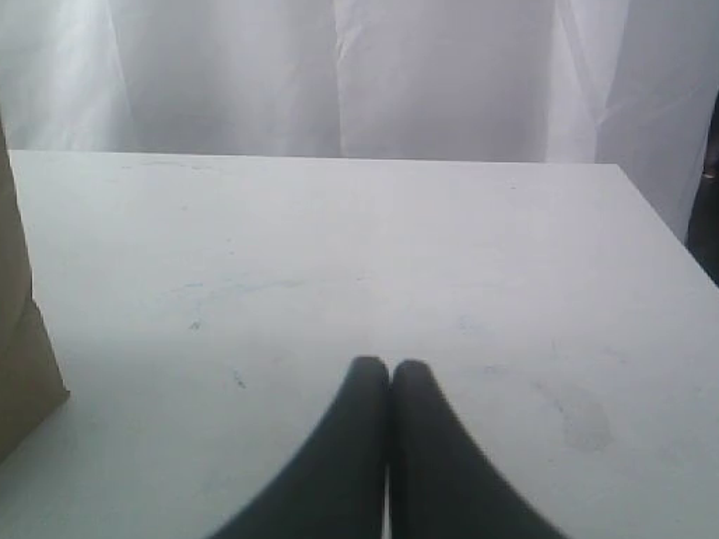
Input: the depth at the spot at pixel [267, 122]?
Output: 0.757 m
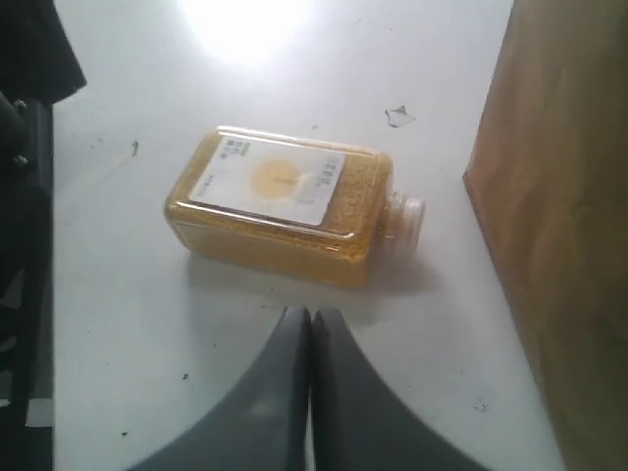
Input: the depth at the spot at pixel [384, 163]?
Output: 0.279 m
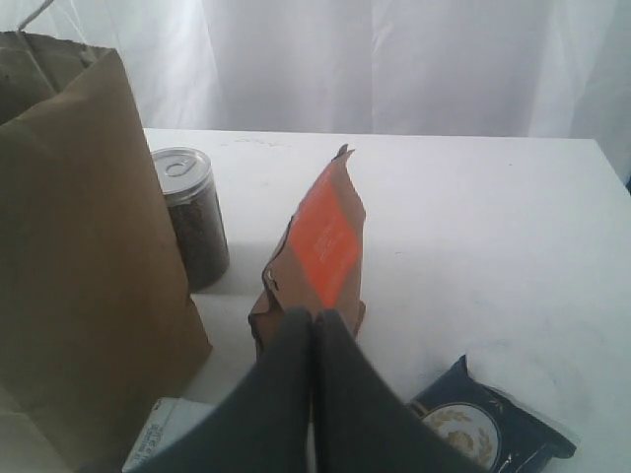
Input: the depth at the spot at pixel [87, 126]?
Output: 0.225 m
